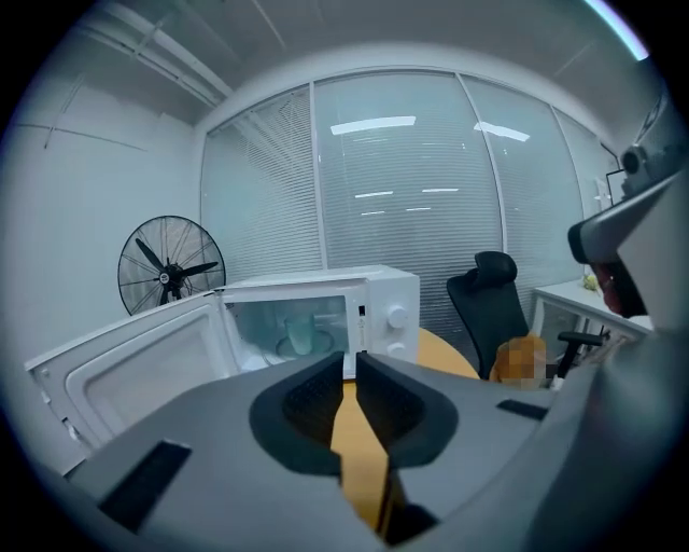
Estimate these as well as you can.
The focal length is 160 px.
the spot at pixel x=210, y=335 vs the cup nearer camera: The spot at pixel x=210, y=335
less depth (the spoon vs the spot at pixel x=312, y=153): Not in the image
